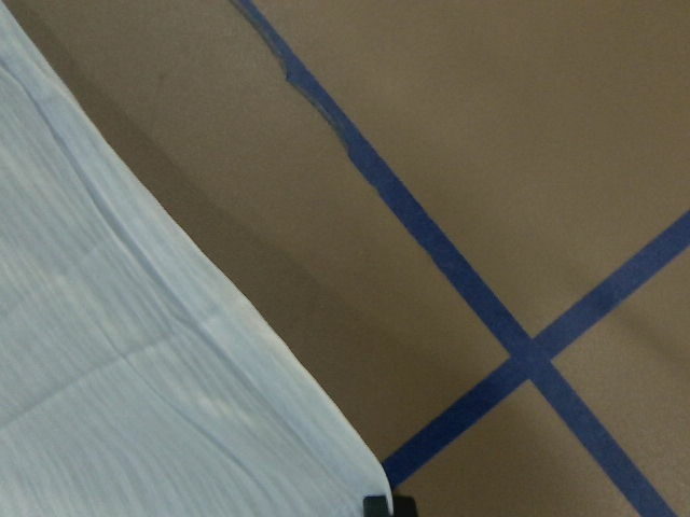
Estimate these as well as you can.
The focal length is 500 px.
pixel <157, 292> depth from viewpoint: 18 cm
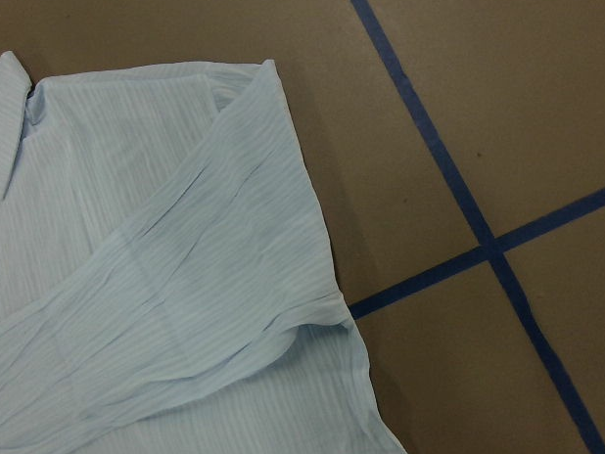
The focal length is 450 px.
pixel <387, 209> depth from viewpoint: 30 cm
